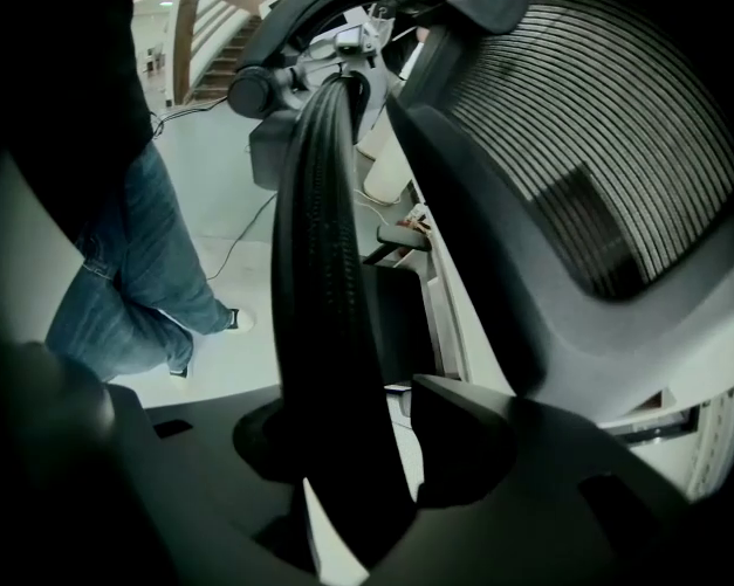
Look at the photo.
How far would I have to move to get from the surface at (487, 360) to the surface at (393, 140) in a straight line in cm? Round it. Answer in a sentence. From the surface at (487, 360) to the surface at (393, 140) it is 126 cm.
How far would I have to move to get from the surface at (240, 233) to the surface at (230, 369) in a straight line in cm? Round it. Answer in a sentence. From the surface at (240, 233) to the surface at (230, 369) it is 71 cm.
How far would I have to move to get from the surface at (231, 167) to the surface at (237, 385) in a straight line in cm? Round it. Answer in a sentence. From the surface at (231, 167) to the surface at (237, 385) it is 131 cm.
camera to the surface at (237, 385) distance pls
Give it in cm. Round it. Answer in a sentence. The distance from the camera to the surface at (237, 385) is 74 cm.
If you measured from the camera, would the surface at (487, 360) or the surface at (240, 233) be closer? Answer in a sentence. Between the surface at (487, 360) and the surface at (240, 233), the one closer to the camera is the surface at (487, 360).
Tell me the distance from the camera to the surface at (273, 378). Give it in cm. Round it. Answer in a sentence. From the viewpoint of this photo, the surface at (273, 378) is 84 cm away.
Estimate depth: the surface at (230, 369). Give it in cm. Round it. Answer in a sentence. The camera's distance to the surface at (230, 369) comes out to 76 cm.
